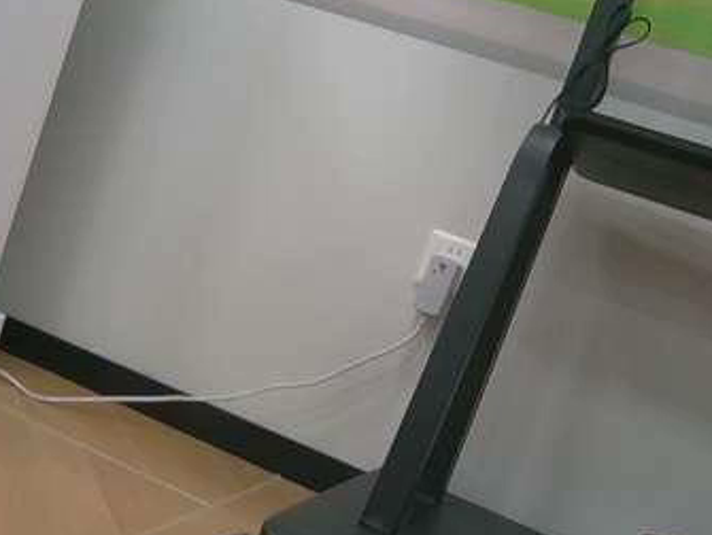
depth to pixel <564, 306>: 116 centimetres
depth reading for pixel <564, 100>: 106 centimetres
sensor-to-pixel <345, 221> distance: 127 centimetres
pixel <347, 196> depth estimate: 127 centimetres
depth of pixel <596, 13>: 106 centimetres
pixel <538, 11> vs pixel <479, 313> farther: pixel <538, 11>
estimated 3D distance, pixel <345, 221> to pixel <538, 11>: 41 centimetres
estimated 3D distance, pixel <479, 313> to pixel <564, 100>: 32 centimetres
